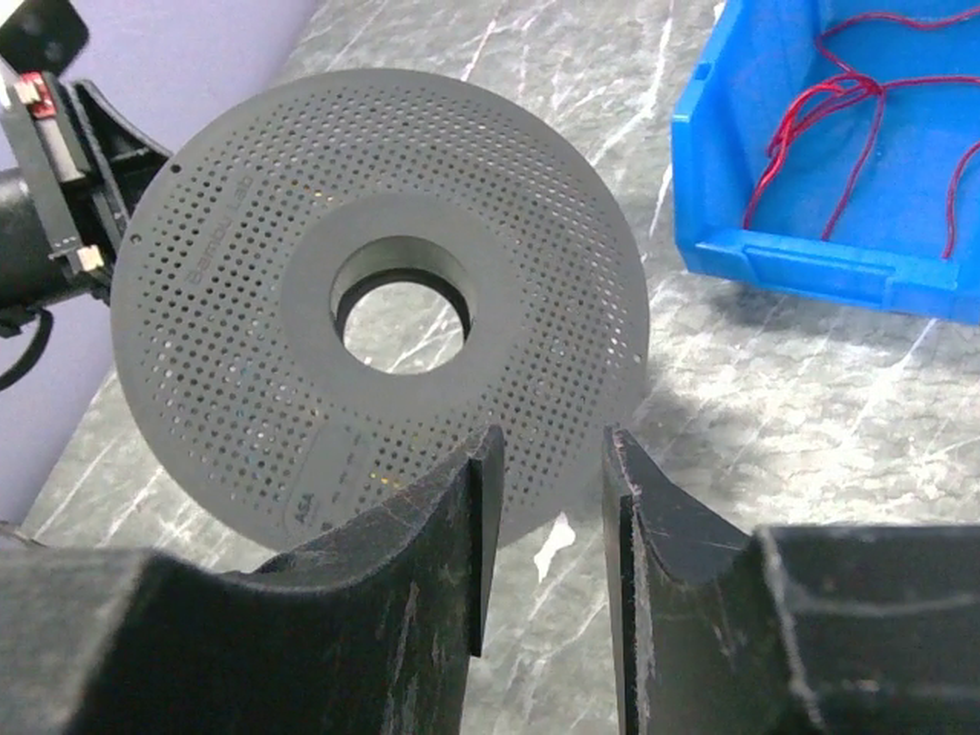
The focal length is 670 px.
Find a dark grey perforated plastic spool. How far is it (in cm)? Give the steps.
Pixel: (386, 164)
Opposite edges: (112, 315), (645, 297)
Size in the image = √((645 − 112)² + (315 − 297)²) = 533 px
True size ≈ 19.6 cm
Distance = focal length × true size ÷ size in the image = 670 × 19.6 ÷ 533 = 24.6 cm
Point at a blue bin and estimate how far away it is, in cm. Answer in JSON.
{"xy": [878, 268], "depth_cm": 31.2}
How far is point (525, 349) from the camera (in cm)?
25.6
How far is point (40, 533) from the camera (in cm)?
56.4
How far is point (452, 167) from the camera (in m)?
0.27
